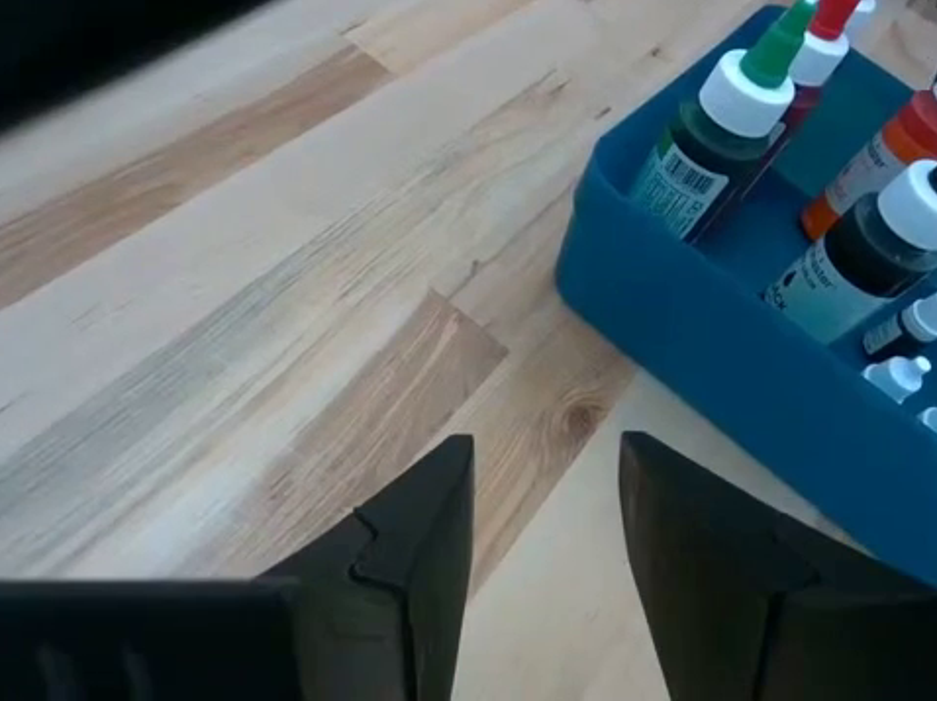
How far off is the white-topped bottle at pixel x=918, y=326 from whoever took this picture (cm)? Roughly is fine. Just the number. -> 28
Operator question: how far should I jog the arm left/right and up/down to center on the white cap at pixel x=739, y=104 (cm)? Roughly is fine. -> 7 right and 6 up
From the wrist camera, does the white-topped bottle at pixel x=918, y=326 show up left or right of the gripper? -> right
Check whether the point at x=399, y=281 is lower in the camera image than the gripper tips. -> no
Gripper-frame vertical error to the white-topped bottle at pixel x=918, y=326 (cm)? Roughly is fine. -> 3 down
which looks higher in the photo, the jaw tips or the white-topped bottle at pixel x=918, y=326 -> the white-topped bottle at pixel x=918, y=326
